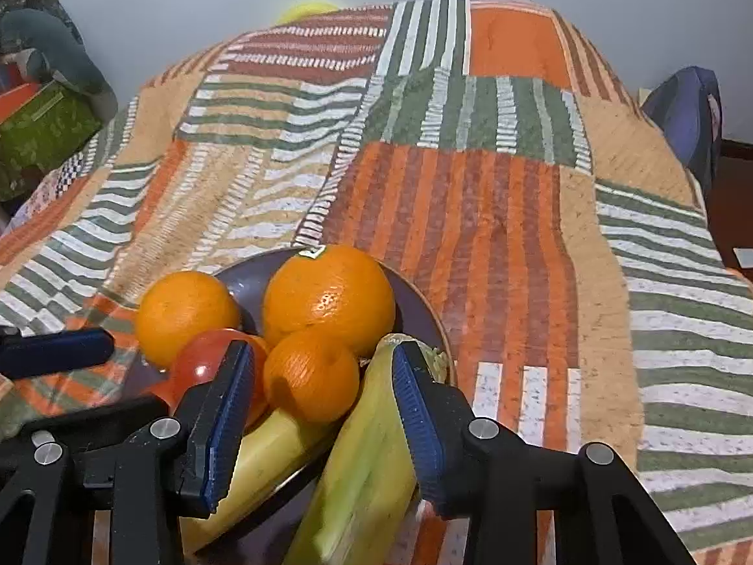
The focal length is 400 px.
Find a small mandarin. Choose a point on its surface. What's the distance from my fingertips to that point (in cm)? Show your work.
Where the fingertips would meet: pixel (324, 367), depth ≈ 12.9 cm
Small mandarin: pixel (310, 375), depth ≈ 14.2 cm
Ahead = object depth - fingertip depth = 14.2 - 12.9 = 1.3 cm
Right of the fingertips ≈ -0.5 cm
Down from the fingertips ≈ 0.7 cm
Distance = √(ahead² + right² + down²) = √(1.3² + (-0.5)² + 0.7²) = 1.6 cm
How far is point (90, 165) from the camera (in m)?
0.49
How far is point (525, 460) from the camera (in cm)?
6.3
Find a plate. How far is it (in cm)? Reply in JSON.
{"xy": [419, 310], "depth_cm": 20.1}
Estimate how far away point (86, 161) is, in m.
0.50
